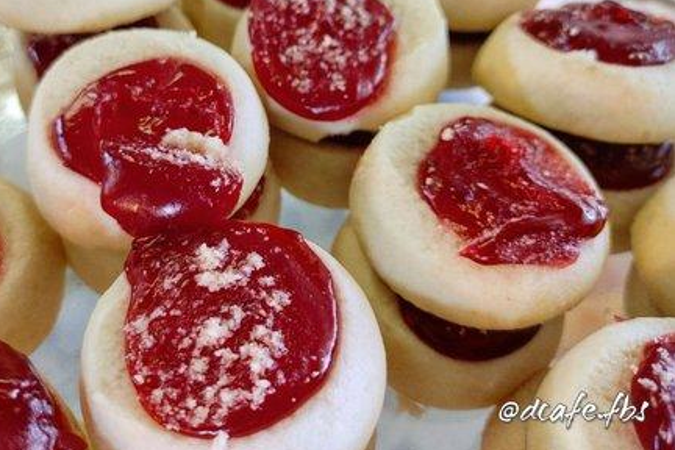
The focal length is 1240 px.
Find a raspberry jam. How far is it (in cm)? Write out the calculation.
Pixel: (227, 327)
Edges: (144, 408), (310, 247)
Size in the image = √((310 - 144)² + (408 - 247)²) = 231 px
Real size ≈ 3.5 cm
Distance from the camera = focal length · real size / size in the image = 1240 · 3.5 / 231 = 18.8 cm
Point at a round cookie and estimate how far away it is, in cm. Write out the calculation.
Pixel: (141, 142)
Edges: (44, 214), (241, 71)
Size in the image = √((241 - 44)² + (214 - 71)²) = 243 px
Real size ≈ 4.2 cm
Distance from the camera = focal length · real size / size in the image = 1240 · 4.2 / 243 = 21.4 cm
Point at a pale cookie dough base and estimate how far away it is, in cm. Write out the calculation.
Pixel: (428, 361)
Edges: (335, 255), (511, 391)
Size in the image = √((511 - 335)² + (391 - 255)²) = 222 px
Real size ≈ 4.0 cm
Distance from the camera = focal length · real size / size in the image = 1240 · 4.0 / 222 = 22.3 cm
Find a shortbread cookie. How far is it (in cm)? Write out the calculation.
Pixel: (478, 217)
Edges: (360, 161), (597, 274)
Size in the image = √((597 - 360)² + (274 - 161)²) = 263 px
Real size ≈ 4.5 cm
Distance from the camera = focal length · real size / size in the image = 1240 · 4.5 / 263 = 21.2 cm
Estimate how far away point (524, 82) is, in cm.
23.7
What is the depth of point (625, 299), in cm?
23.4
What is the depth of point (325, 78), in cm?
23.2
